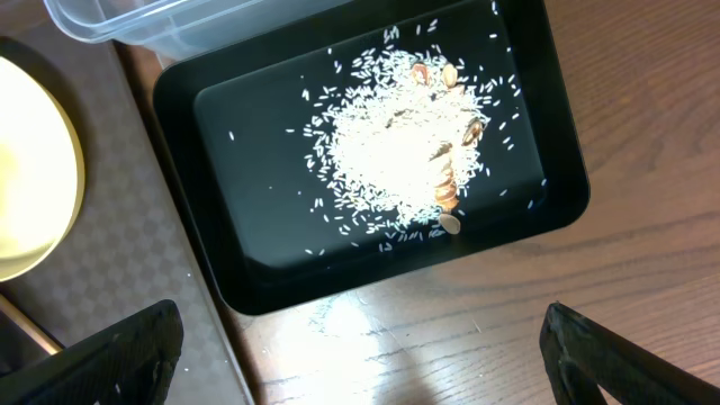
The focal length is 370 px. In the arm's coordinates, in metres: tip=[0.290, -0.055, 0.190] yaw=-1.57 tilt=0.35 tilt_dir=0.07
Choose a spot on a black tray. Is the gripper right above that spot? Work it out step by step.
Black tray: at (231, 90)
Spot straight below the gripper: (364, 225)
Offset right in the image ~ -0.106 m
Offset up in the image ~ 0.106 m
Image right, in the arm's axes = (cos(yaw), sin(yaw)) = (cos(-1.57), sin(-1.57)) = (0.001, -1.000)
Image up, in the arm's axes = (-sin(yaw), cos(yaw)) = (1.000, 0.001)
Move = offset right * image right + offset up * image up = -0.106 * (0.001, -1.000) + 0.106 * (1.000, 0.001) = (0.106, 0.106) m
Goal = tip + move = (0.290, -0.055) + (0.106, 0.106) = (0.396, 0.051) m
Length of the move = sqrt(0.106**2 + 0.106**2) = 0.150 m
Lined up (within 0.02 m)? 0.150 >= 0.02, so no
